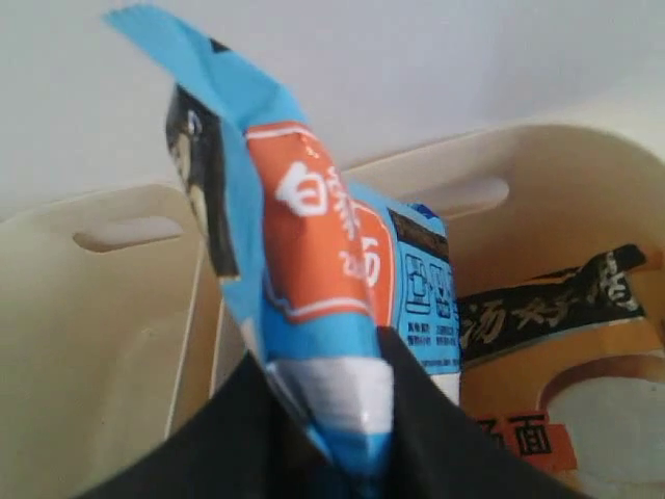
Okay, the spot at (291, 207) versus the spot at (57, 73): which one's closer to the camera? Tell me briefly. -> That would be the spot at (291, 207).
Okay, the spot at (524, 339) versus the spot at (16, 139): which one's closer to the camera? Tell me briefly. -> That would be the spot at (524, 339).
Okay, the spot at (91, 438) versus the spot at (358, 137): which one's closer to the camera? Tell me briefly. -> That would be the spot at (358, 137).
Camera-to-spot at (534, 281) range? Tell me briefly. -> About 23.4 cm.
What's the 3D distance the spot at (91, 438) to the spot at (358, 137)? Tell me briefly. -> I'd say 28.5 cm.
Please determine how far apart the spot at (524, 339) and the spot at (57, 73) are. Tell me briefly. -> roughly 22.4 cm
